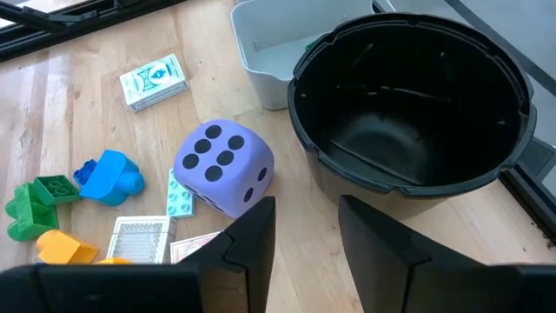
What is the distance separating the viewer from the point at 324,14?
42.0 cm

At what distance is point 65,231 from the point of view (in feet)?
1.121

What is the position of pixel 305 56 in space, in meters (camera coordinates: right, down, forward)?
(0.023, -0.089, 0.245)

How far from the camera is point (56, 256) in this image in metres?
0.295

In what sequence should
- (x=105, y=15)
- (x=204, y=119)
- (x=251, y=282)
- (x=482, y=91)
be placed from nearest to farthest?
(x=251, y=282) → (x=482, y=91) → (x=204, y=119) → (x=105, y=15)

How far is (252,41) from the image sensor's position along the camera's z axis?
42.6cm

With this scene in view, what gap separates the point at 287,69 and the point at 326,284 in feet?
0.969

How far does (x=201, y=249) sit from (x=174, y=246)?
10.38 inches

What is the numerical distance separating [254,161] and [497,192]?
0.266m

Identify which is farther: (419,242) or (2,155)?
(2,155)

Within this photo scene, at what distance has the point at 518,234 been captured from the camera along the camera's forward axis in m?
0.281

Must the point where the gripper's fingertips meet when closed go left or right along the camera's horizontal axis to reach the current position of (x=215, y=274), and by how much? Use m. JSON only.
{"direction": "left", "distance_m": 0.020}

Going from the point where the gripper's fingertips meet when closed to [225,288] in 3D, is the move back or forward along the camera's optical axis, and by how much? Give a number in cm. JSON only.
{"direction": "back", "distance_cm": 6.5}

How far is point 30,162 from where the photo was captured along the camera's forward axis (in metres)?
0.399

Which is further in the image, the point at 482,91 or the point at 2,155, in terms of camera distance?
the point at 2,155

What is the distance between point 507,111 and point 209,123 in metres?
0.262

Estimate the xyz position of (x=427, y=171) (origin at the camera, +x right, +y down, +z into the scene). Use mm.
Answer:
(165, 14, 310)

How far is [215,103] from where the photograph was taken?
16.11 inches

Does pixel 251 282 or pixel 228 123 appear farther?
pixel 228 123

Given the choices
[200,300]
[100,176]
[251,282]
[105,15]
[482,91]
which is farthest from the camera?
[105,15]

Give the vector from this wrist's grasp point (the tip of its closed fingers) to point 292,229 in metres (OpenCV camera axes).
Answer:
(0.004, 0.059, 0.202)

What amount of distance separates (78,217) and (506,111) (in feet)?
1.516

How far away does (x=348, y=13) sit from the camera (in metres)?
0.425

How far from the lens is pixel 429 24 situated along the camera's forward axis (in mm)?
250

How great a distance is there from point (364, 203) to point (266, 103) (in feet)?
0.984

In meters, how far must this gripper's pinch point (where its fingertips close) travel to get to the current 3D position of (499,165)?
0.149

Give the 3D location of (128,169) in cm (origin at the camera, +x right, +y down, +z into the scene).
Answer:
(-18.5, 1.4, 34.3)
